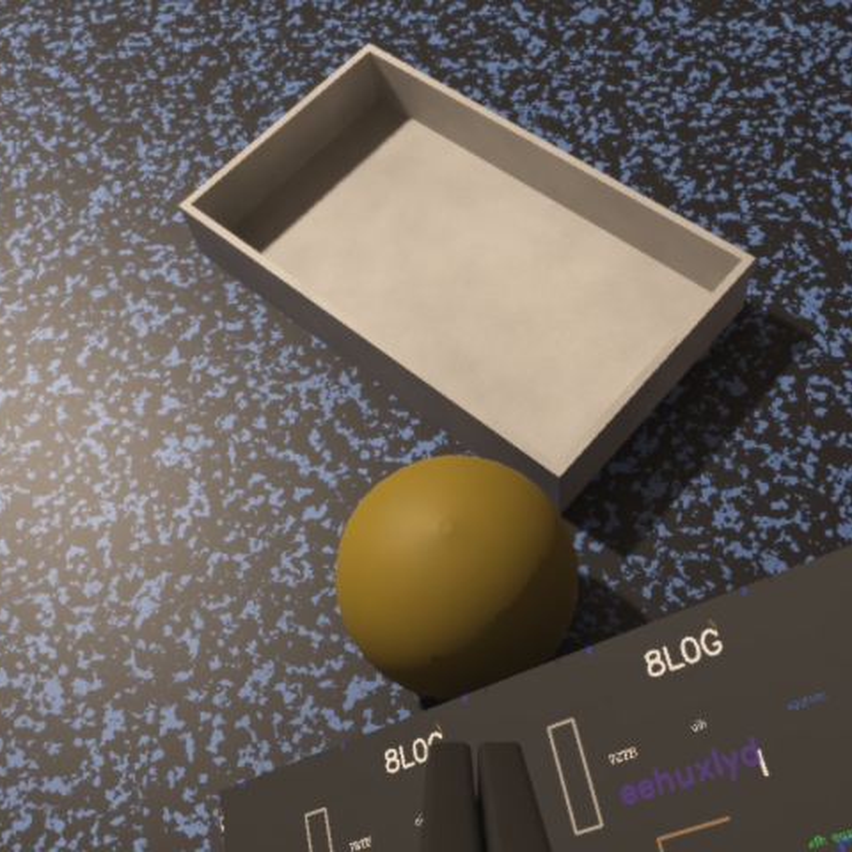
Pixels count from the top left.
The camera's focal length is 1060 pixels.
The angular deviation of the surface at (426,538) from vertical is 81 deg.
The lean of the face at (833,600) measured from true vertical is 63 deg.
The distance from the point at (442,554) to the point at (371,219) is 18 centimeters.
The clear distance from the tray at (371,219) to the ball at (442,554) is 1 centimeter.
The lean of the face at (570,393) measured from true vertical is 90 deg.
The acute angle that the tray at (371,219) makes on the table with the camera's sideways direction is 42 deg.
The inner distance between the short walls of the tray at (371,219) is 17 centimeters.
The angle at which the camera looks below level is 60 deg.
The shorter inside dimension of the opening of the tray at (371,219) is 9 centimeters.
